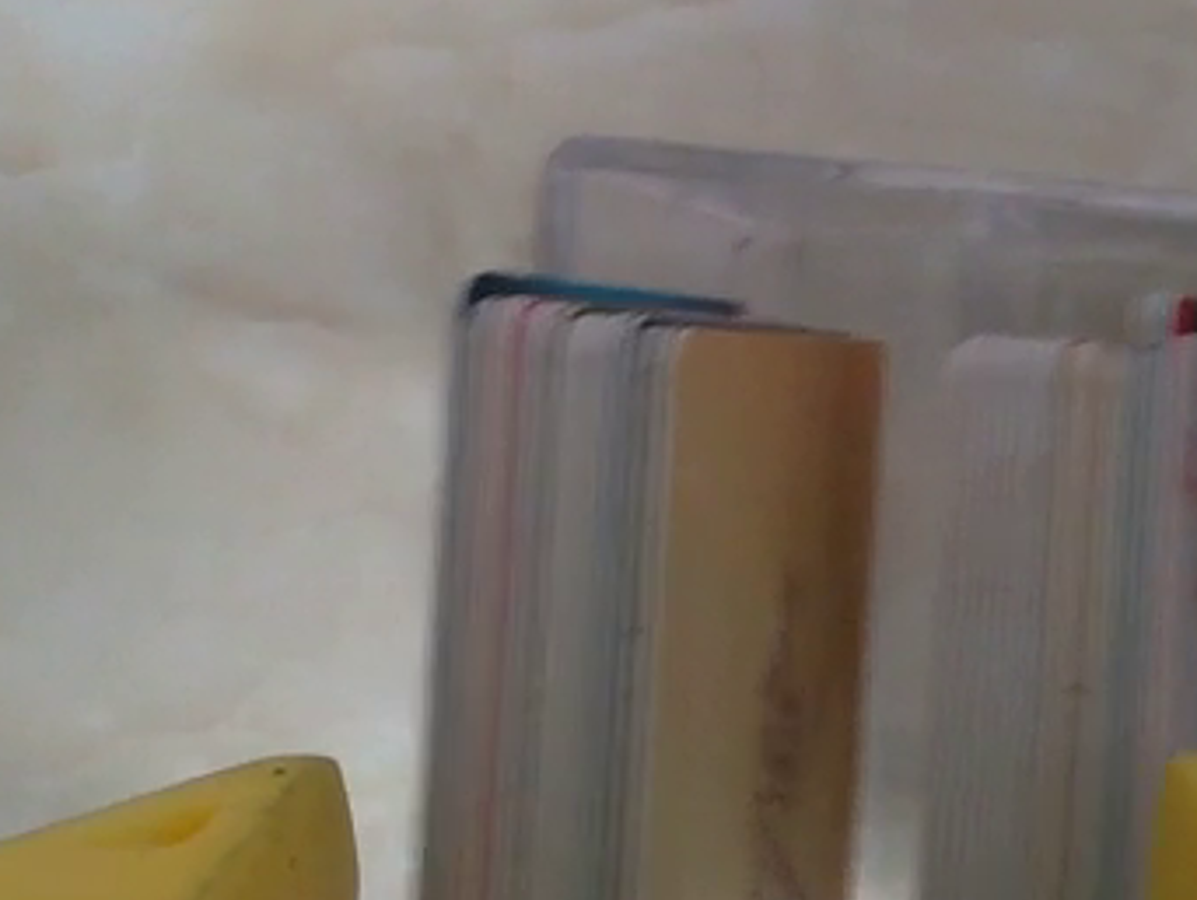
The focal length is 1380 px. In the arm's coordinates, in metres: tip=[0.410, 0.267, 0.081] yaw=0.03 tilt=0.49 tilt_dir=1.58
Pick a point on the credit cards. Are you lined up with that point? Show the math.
Credit cards: pixel (642, 709)
Going straight down, the gripper lands at: (753, 785)
Error right in the image ≈ -0.008 m
Error up in the image ≈ 0.007 m
Image right, in the arm's axes = (cos(yaw), sin(yaw)) = (cos(0.03), sin(0.03)) = (1.000, 0.030)
Image up, in the arm's axes = (-sin(yaw), cos(yaw)) = (-0.030, 1.000)
Move = error right × image right + error up × image up = -0.008 × (1.000, 0.030) + 0.007 × (-0.030, 1.000) = (-0.008, 0.007) m
New position = tip + move = (0.410, 0.267) + (-0.008, 0.007) = (0.402, 0.274) m
Length of the move = √((-0.008)² + 0.007²) = 0.011 m
Lined up (within 0.02 m)? 0.011 < 0.02, so yes
